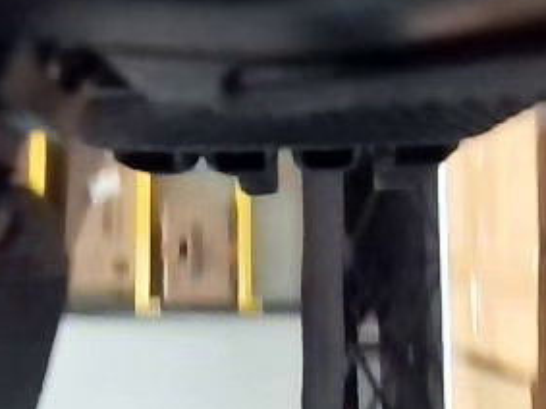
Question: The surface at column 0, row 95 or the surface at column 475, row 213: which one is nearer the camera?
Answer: The surface at column 0, row 95

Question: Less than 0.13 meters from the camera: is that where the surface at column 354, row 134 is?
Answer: Yes

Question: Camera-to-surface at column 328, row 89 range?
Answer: 0.070 meters

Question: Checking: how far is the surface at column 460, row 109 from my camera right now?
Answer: 0.076 meters

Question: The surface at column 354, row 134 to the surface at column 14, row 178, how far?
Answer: 0.047 meters

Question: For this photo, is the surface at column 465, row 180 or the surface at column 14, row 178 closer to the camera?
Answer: The surface at column 14, row 178

